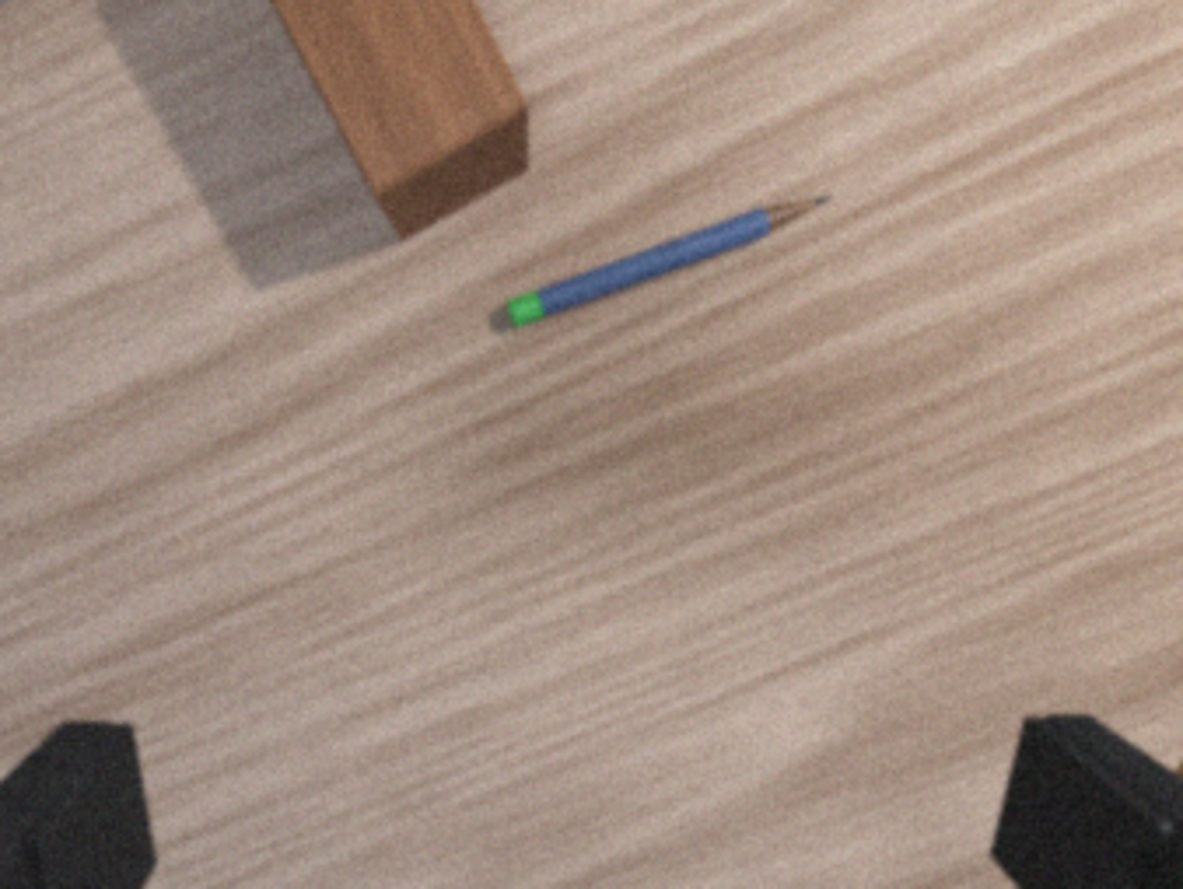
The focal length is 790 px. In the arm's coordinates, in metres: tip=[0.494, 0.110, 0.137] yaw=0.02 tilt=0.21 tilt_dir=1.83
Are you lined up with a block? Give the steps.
Block: pixel (386, 40)
Where the gripper would land: (544, 551)
Offset right in the picture ≈ -0.045 m
Offset up in the picture ≈ 0.145 m
Picture right, in the arm's axes = (cos(yaw), sin(yaw)) = (cos(0.02), sin(0.02)) = (1.000, 0.020)
Picture up, in the arm's axes = (-sin(yaw), cos(yaw)) = (-0.020, 1.000)
Move = offset right · picture right + offset up · picture up = -0.045 · (1.000, 0.020) + 0.145 · (-0.020, 1.000) = (-0.048, 0.144) m
New position = tip + move = (0.494, 0.110) + (-0.048, 0.144) = (0.446, 0.254) m
Length of the move = √((-0.048)² + 0.144²) = 0.152 m
Lined up (within 0.02 m)? 0.152 ≥ 0.02, so no
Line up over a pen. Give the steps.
Pen: pixel (656, 260)
Where the gripper would land: (544, 551)
Offset right in the picture ≈ 0.035 m
Offset up in the picture ≈ 0.097 m
Picture right, in the arm's axes = (cos(yaw), sin(yaw)) = (cos(0.02), sin(0.02)) = (1.000, 0.020)
Picture up, in the arm's axes = (-sin(yaw), cos(yaw)) = (-0.020, 1.000)
Move = offset right · picture right + offset up · picture up = 0.035 · (1.000, 0.020) + 0.097 · (-0.020, 1.000) = (0.033, 0.098) m
New position = tip + move = (0.494, 0.110) + (0.033, 0.098) = (0.527, 0.208) m
Length of the move = √(0.033² + 0.098²) = 0.103 m
Lined up to begin with (within 0.02 m)? 0.103 ≥ 0.02, so no
